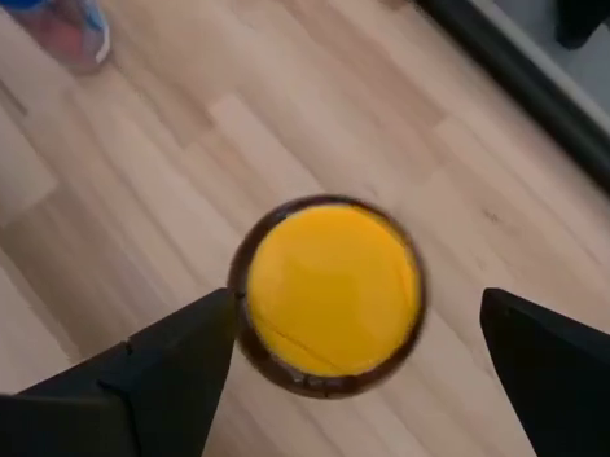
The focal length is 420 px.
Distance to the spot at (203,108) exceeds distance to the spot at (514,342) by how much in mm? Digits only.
180
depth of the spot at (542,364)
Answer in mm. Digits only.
80
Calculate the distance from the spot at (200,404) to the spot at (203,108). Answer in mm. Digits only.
220
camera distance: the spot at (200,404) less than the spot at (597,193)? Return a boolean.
true
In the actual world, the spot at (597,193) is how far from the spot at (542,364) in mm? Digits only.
227
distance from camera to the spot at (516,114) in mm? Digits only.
265
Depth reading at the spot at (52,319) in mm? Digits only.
245
